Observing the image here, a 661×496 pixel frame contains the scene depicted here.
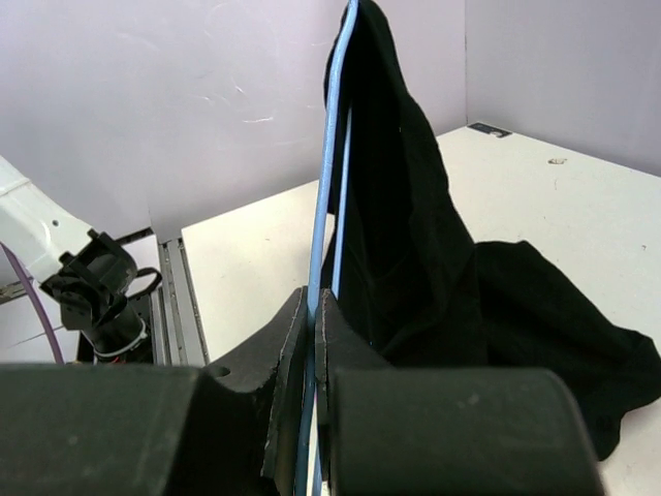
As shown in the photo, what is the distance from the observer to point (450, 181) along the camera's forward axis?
28.42 inches

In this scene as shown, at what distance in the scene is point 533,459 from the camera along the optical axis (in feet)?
0.099

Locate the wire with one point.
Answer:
[329, 156]

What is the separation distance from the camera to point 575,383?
33.1cm

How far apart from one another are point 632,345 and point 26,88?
839mm

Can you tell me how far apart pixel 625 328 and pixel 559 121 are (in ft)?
1.592

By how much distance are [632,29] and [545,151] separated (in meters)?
0.217

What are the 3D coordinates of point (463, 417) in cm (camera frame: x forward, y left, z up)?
(3.2, -1.1, -1.3)

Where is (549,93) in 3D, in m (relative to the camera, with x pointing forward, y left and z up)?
(0.738, -0.404, 0.296)

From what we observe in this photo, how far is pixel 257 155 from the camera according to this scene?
0.801 m

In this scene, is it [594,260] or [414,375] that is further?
[594,260]

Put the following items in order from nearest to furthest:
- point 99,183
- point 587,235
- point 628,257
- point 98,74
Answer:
1. point 628,257
2. point 587,235
3. point 98,74
4. point 99,183

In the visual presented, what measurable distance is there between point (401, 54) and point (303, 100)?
0.227 m

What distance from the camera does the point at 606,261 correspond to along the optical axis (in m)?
0.483

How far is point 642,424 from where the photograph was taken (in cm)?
32.5

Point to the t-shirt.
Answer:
(413, 238)

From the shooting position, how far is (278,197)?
80.3cm

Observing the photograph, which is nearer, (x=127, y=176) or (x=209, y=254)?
(x=209, y=254)

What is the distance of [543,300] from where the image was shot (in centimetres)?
38.0
